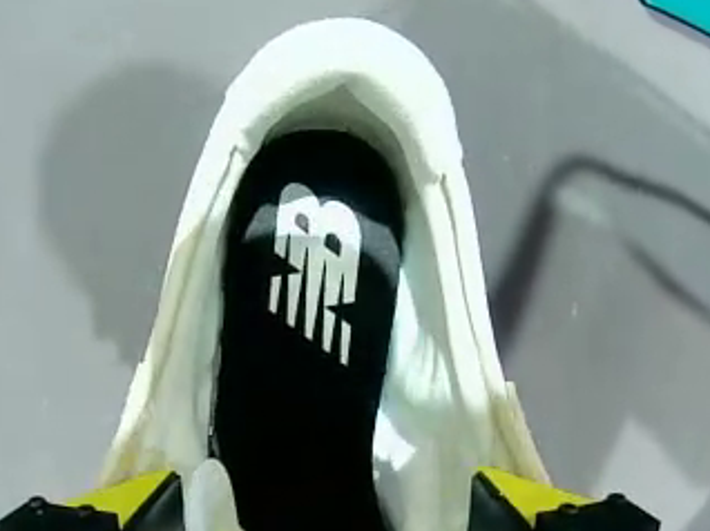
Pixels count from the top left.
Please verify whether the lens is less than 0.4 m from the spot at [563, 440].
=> yes
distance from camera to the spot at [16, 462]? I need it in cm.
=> Approximately 17.5 cm.
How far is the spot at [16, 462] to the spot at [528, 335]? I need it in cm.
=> Roughly 25.9 cm.
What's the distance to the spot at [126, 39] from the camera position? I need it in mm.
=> I'd estimate 190 mm.
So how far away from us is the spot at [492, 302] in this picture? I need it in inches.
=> The depth is 8.3 in.
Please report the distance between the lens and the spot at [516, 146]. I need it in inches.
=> Its depth is about 8.5 in.
